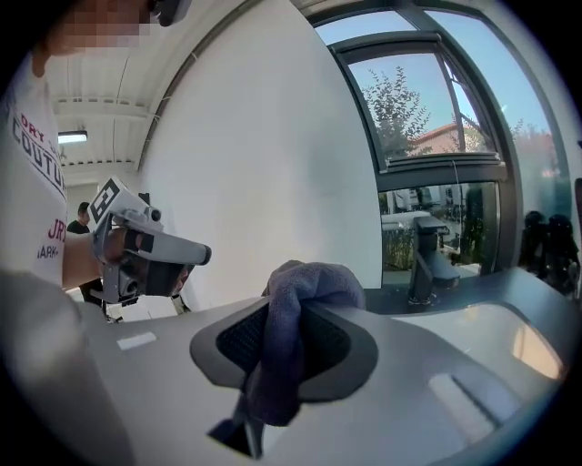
How much farther from the viewer is the spot at x=228, y=200 than the cloth located at x=289, y=314?
50.8 centimetres, approximately.
Is the spot at x=310, y=154 set back farther from the camera than the spot at x=251, y=312?
yes
Is the spot at x=309, y=105 out past 60 centimetres from the camera?
no
Find the depth of the spot at x=285, y=112.
Close to 38.4 centimetres.
